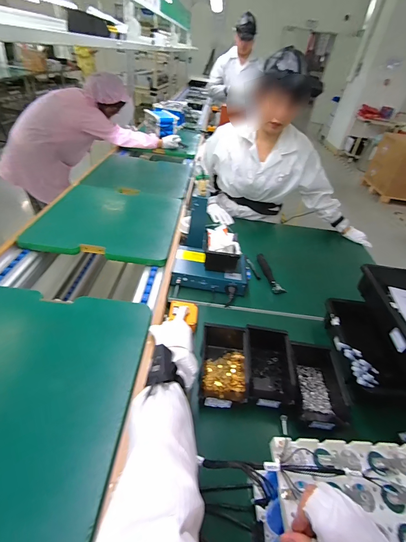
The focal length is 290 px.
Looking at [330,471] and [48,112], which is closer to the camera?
[330,471]

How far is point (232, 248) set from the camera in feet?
2.803

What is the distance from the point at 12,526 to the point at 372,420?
2.475 ft

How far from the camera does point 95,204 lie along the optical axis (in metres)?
1.288

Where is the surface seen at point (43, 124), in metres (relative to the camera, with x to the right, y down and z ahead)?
(-0.906, -0.832, 1.621)

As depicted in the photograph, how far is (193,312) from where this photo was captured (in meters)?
0.759

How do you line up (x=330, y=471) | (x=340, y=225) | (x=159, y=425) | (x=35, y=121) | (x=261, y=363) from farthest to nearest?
(x=35, y=121) → (x=340, y=225) → (x=261, y=363) → (x=330, y=471) → (x=159, y=425)

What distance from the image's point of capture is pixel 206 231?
3.105 feet

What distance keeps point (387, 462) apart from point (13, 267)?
3.250ft

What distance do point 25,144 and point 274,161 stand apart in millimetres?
1452

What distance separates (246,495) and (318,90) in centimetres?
101.5

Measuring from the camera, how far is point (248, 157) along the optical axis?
1.113m

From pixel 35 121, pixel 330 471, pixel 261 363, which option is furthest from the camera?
pixel 35 121

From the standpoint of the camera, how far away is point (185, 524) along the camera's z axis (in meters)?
0.264

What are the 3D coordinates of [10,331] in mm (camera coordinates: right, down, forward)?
(-459, 145, 682)

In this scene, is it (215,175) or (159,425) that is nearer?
(159,425)

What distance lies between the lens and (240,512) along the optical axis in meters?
0.471

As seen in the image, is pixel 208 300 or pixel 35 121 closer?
pixel 208 300

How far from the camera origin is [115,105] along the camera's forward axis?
1666 mm

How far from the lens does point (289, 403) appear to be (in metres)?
0.580

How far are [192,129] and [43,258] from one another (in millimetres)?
1852

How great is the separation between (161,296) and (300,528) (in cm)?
54.9

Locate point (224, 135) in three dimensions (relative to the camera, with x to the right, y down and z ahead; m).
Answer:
(0.087, -0.546, 1.155)
